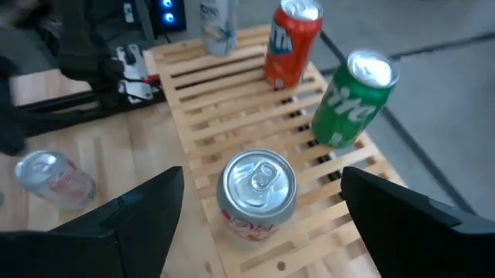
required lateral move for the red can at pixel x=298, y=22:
right
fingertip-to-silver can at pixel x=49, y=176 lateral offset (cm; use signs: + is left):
28.8
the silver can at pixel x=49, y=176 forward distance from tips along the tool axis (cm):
21.2
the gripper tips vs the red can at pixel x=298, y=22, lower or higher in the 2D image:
lower
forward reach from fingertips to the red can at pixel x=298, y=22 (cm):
24.2
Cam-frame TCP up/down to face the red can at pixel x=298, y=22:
up
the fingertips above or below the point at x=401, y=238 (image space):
above
